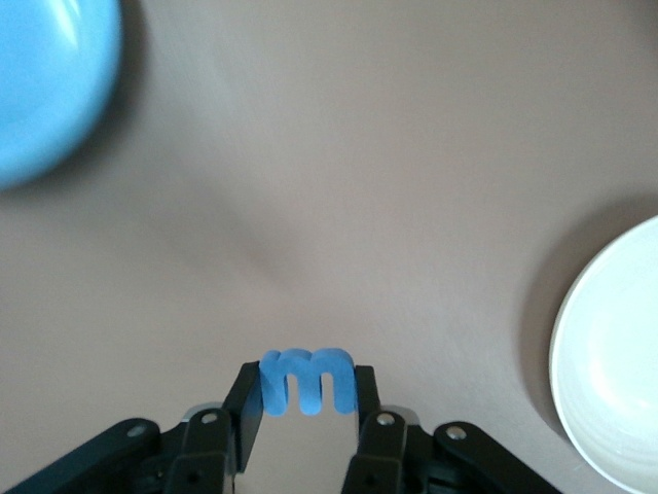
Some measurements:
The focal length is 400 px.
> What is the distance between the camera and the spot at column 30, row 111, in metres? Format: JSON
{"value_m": 0.246}
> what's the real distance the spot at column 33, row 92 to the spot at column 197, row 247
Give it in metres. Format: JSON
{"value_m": 0.137}
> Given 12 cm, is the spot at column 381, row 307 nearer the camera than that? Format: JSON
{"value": false}
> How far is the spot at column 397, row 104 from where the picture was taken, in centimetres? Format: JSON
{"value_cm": 26.4}
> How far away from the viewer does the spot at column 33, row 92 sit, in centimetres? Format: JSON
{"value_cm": 24.6}
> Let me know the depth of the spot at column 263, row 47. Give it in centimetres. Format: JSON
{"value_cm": 25.8}
